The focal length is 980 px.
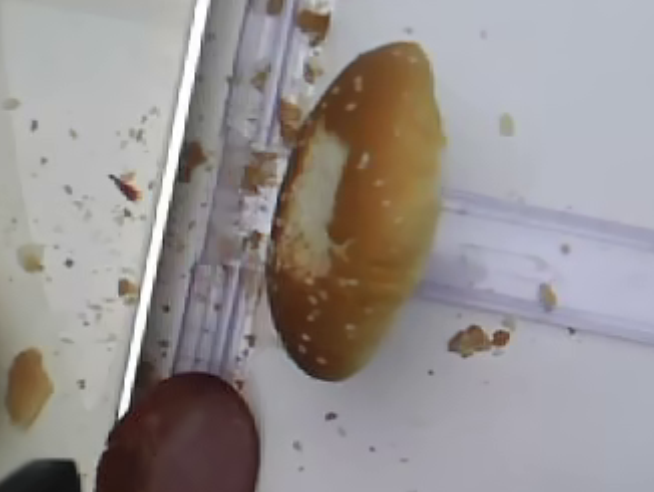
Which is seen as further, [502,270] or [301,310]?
[502,270]

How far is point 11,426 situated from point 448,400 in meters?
0.133

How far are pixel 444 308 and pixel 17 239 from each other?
0.131 metres

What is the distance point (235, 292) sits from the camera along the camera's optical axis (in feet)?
0.996

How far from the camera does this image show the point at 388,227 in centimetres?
21.6

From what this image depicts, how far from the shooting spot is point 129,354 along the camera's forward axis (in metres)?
0.303

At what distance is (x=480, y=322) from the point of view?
297 mm

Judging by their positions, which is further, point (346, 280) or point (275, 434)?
point (275, 434)

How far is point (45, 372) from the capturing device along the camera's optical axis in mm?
306

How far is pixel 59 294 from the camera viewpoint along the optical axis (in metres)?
0.307

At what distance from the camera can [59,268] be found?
1.009 feet

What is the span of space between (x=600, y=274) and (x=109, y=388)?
0.505 feet

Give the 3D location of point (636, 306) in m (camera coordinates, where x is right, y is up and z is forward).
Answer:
(0.095, -0.018, 0.292)

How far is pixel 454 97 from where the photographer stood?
0.300 m

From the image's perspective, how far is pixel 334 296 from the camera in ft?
0.737

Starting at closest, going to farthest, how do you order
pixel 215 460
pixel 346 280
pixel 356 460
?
pixel 346 280
pixel 215 460
pixel 356 460

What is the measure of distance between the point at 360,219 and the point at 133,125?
11.4cm

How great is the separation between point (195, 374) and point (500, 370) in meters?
0.092

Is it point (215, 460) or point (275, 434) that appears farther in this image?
point (275, 434)

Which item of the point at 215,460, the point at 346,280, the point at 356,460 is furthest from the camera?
the point at 356,460

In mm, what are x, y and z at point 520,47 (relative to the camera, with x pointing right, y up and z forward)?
(59, 61, 298)

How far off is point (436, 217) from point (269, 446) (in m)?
0.115

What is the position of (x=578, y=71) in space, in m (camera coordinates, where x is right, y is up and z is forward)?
(0.077, 0.054, 0.296)
